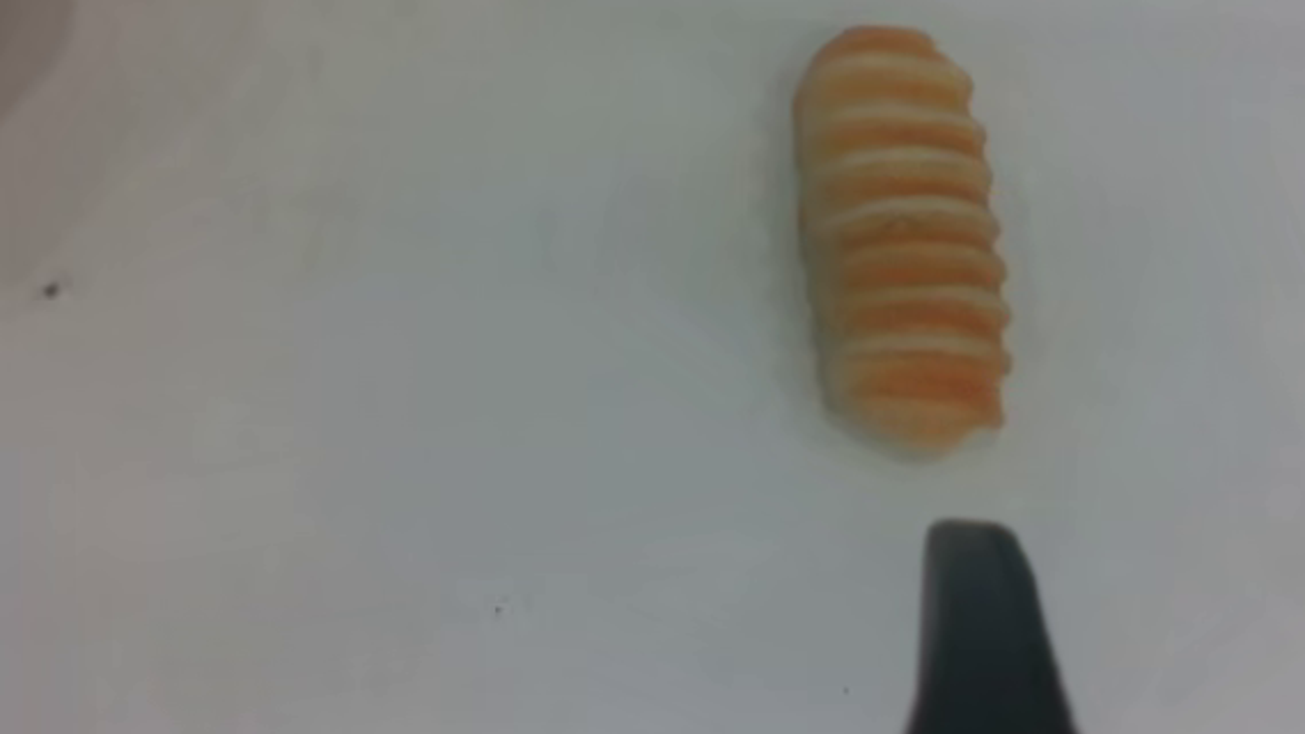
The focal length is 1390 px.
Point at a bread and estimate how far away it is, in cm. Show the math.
Location: (900, 230)
Edge pixels: (805, 252), (995, 224)
Span in the image = sqrt((995 - 805)**2 + (252 - 224)**2) = 192 px
Real span ~ 6.1 cm
Depth = focal length * real span / span in the image = 1390 * 6.1 / 192 = 44.2 cm
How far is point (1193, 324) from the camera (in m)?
0.47
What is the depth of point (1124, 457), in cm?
45.3
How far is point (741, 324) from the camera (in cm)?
46.1
